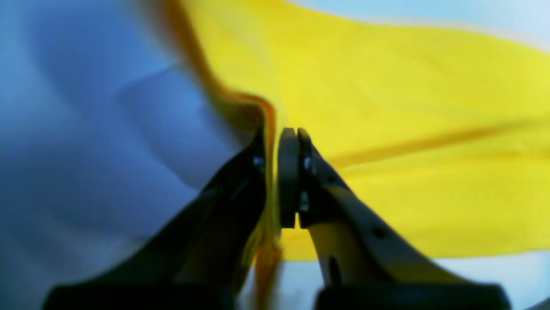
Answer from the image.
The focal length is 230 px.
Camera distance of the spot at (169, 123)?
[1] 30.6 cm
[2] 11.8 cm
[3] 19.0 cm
3
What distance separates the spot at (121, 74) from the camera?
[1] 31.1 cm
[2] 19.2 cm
2
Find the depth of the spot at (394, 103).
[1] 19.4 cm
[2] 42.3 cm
1
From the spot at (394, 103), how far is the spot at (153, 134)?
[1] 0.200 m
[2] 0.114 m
1
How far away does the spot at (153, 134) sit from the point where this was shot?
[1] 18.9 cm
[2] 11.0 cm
1
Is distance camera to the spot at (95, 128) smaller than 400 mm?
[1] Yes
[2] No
1
